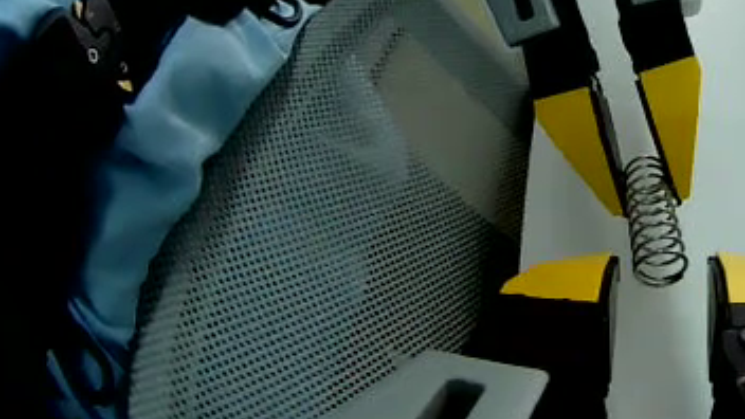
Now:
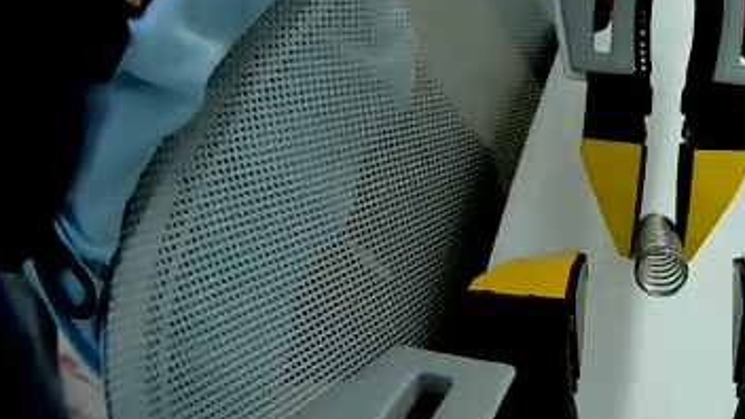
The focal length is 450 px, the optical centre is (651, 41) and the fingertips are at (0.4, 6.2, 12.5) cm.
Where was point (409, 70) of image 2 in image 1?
[398, 159]
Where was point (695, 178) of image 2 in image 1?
[652, 102]
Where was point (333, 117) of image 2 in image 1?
[331, 205]
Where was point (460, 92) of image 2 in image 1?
[452, 173]
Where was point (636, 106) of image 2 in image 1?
[582, 67]
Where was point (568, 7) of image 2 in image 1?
out of view
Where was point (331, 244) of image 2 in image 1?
[350, 323]
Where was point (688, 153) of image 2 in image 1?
[640, 82]
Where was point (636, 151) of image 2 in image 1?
[584, 94]
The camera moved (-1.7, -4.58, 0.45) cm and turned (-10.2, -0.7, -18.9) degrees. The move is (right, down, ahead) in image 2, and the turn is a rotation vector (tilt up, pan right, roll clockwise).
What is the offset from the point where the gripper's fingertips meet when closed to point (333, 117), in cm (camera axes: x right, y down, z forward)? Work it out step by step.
In image 1: (331, 205)
Lens distortion: large, but it mostly cancels out here
With the camera's turn undone = (331, 205) rotated by (10.2, 0.7, 18.9) degrees = (326, 14)
Parallax in y = 14 - 117 = -103 px
Pixels from centre = 14 - 41 = -27 px
Depth = (focal length × move down - pixels from centre × move ahead) / parallax = (450 × (-4.58) - (-27) × 0.45) / (-103) = (-2061 - (-12.15)) / (-103) = -2048.85 / (-103) = 19.9 cm
Right of the camera ≈ -17.4 cm
Down from the camera ≈ 4.1 cm
From the fingertips = (right, down, depth) - fingertips = (-17.4, 4.1, 19.9) - (0.4, 6.2, 12.5) = (-17.8, -2.1, 7.4) cm
Between the fingers? no
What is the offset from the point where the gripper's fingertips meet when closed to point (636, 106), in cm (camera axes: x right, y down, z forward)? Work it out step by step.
In image 1: (582, 67)
Lens distortion: small
With the camera's turn undone = (582, 67) rotated by (10.2, 0.7, 18.9) degrees = (595, -35)
Parallax in y = -35 - 106 = -141 px
Pixels from centre = -35 - 41 = -76 px
Depth = (focal length × move down - pixels from centre × move ahead) / parallax = (450 × (-4.58) - (-76) × 0.45) / (-141) = (-2061 - (-34.2)) / (-141) = -2026.8 / (-141) = 14.4 cm
Right of the camera = (x - centre x) × depth / focal length = (636 - 651) × 14.4 / 450 = -0.5 cm
Down from the camera = (y - centre y) × depth / focal length = (106 - 41) × 14.4 / 450 = 2.1 cm
From the fingertips = (right, down, depth) - fingertips = (-0.5, 2.1, 14.4) - (0.4, 6.2, 12.5) = (-0.9, -4.1, 1.9) cm
Between the fingers? no
